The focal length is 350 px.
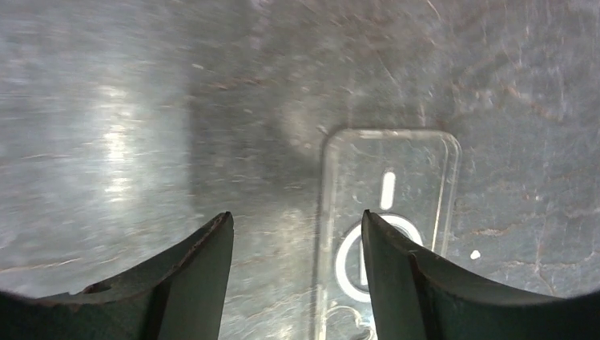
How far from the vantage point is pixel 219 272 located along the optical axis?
0.122 m

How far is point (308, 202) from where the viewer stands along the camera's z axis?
183 millimetres

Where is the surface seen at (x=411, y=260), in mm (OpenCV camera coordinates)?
(30, 24, 93)

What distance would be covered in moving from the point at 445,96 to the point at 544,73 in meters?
0.066

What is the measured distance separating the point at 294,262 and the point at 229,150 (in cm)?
7.2

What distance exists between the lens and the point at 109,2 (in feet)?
0.463

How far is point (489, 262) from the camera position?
22.6 cm

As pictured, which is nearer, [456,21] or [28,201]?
[28,201]

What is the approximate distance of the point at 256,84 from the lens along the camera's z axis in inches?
6.41

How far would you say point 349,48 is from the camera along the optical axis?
0.555ft

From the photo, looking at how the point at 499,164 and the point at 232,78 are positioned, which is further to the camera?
the point at 499,164

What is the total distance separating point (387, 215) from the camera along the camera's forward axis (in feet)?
0.646

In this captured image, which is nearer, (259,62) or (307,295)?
(259,62)

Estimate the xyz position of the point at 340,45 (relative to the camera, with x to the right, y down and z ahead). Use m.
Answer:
(0.020, -0.060, 0.168)

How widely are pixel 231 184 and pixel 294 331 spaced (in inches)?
3.87

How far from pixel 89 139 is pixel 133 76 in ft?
0.110

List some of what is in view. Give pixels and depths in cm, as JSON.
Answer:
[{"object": "phone case", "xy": [389, 170], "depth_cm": 19.1}]

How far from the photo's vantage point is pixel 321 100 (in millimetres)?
172
